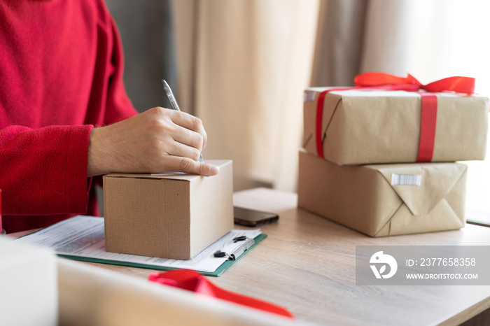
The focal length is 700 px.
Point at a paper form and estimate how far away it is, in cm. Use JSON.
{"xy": [93, 245], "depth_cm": 75.6}
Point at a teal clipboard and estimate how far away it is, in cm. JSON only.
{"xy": [158, 267], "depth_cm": 69.8}
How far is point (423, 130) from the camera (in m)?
0.84
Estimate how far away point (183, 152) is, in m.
0.76
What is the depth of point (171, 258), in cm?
71.8
